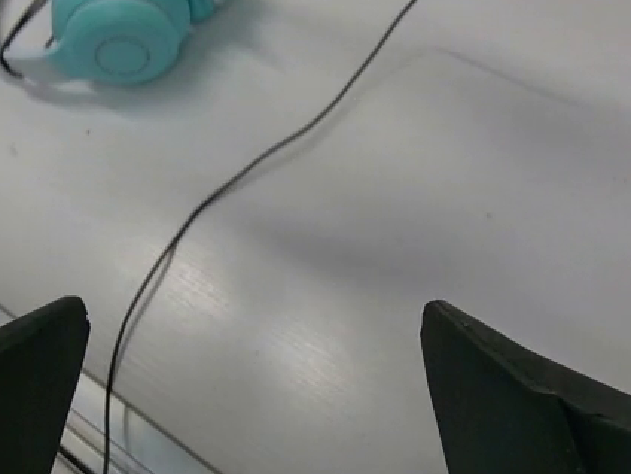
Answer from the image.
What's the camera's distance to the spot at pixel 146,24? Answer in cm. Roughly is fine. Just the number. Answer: 34
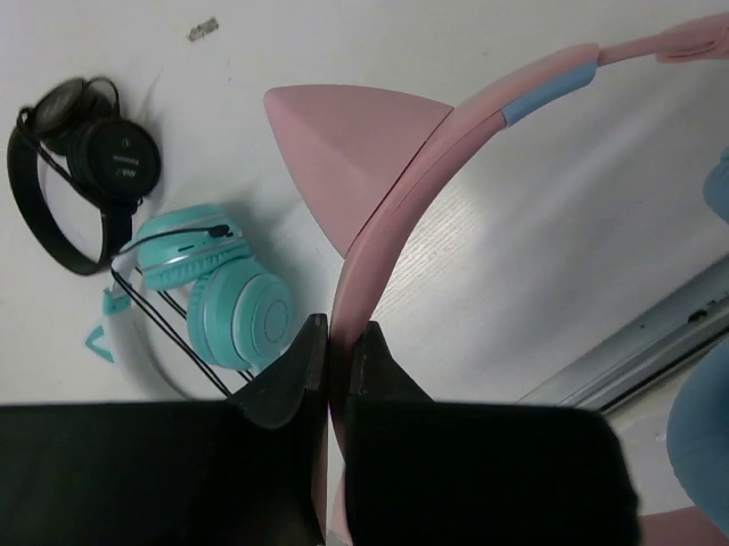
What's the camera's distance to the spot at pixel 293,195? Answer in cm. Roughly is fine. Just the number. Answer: 36
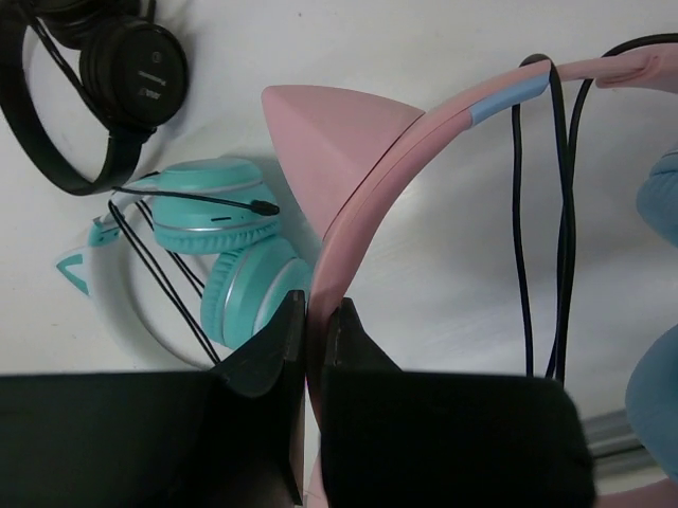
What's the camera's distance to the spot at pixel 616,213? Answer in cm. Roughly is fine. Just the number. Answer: 25
